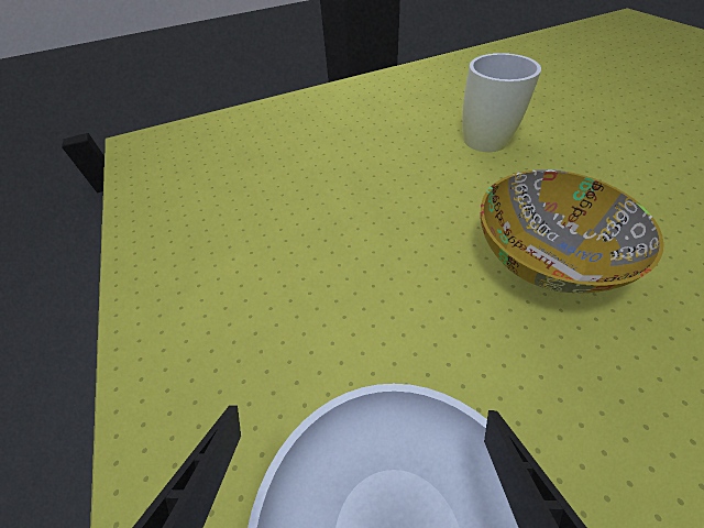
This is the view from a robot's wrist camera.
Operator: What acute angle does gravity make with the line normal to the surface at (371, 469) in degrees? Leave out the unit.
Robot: 25
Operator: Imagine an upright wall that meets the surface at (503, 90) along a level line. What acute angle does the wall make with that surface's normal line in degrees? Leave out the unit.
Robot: 89
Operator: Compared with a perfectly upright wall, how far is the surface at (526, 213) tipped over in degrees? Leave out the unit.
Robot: 43
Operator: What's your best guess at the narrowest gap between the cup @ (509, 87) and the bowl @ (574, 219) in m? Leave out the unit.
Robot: 0.10
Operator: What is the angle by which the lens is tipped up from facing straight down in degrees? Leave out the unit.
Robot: 40
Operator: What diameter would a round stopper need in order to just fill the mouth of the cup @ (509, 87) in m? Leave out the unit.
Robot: 0.06
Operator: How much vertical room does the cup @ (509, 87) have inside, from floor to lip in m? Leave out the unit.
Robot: 0.08
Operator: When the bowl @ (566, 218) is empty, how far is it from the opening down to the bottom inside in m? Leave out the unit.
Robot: 0.04
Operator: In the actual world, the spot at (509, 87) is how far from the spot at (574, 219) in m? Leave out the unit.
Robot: 0.15
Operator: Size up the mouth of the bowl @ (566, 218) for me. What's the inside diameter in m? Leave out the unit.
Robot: 0.12
